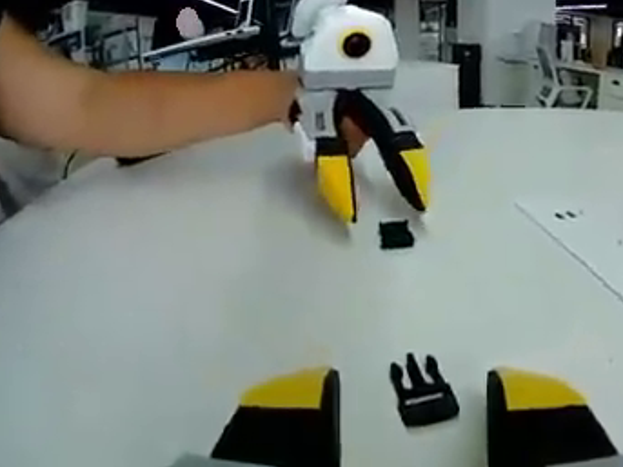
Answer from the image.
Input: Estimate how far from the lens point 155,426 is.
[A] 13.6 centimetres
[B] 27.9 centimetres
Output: A
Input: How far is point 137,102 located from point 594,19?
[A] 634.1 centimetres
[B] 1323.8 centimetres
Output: A
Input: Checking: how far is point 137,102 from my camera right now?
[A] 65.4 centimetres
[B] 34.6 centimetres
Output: B
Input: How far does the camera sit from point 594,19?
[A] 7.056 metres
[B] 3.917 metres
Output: B
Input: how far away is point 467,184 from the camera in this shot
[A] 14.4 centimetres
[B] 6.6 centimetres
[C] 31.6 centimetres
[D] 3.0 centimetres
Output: C
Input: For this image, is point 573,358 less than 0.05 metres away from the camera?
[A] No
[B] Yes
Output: A
